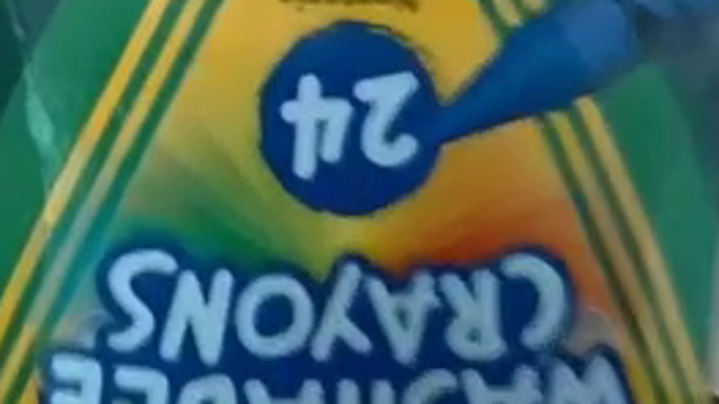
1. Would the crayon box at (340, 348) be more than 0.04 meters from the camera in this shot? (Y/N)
Y.
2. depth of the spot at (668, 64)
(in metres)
0.083 meters.
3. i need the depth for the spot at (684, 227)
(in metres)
0.085 meters.
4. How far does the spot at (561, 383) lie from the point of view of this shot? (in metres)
0.083 meters.
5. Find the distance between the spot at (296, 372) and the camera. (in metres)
0.077 meters.
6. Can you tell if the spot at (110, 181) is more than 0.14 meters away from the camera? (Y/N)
N.
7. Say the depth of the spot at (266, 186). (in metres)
0.076 meters.
